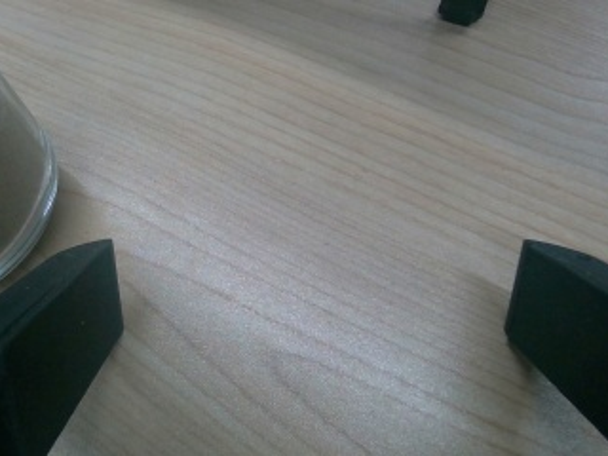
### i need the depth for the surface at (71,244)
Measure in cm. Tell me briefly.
It's 12.3 cm away.

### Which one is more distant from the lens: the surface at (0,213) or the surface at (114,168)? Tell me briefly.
The more distant is the surface at (114,168).

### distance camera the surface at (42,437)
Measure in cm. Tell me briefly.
The camera is 6.2 cm from the surface at (42,437).

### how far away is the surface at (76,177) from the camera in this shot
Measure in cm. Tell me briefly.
The surface at (76,177) sits about 13.3 cm away.

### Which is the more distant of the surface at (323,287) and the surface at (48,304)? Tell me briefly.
That's the surface at (323,287).

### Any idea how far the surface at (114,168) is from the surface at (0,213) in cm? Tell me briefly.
That's roughly 4.0 cm.

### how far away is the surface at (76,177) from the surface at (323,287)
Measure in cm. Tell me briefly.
Close to 9.0 cm.

